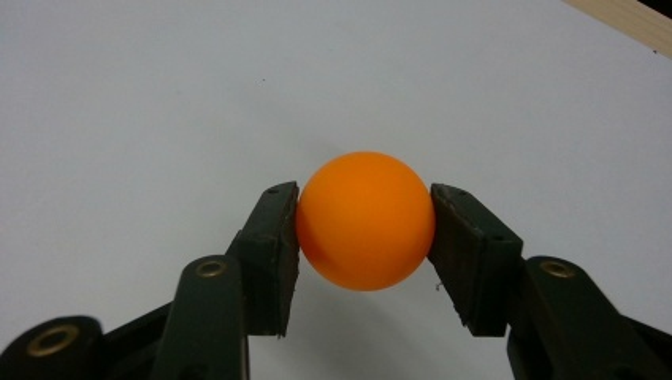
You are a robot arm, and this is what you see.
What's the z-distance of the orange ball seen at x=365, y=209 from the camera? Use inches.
approx. 3.3 inches
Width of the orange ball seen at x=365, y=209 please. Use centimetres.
approx. 3.6 centimetres
